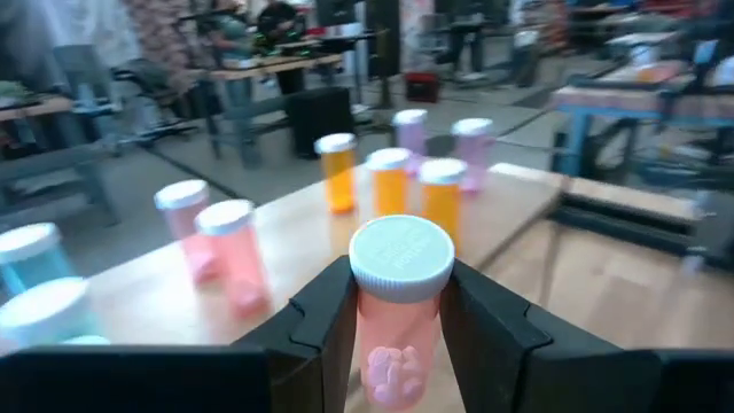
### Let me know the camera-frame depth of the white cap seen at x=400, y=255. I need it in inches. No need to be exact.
4 in

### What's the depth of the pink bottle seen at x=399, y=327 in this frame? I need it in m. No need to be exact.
0.10 m

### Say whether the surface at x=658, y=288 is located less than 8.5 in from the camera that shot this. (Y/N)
N

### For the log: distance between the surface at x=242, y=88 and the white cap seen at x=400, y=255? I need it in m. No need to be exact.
3.17 m

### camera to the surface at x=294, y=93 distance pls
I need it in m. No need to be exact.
3.23 m

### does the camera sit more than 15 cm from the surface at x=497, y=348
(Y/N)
N

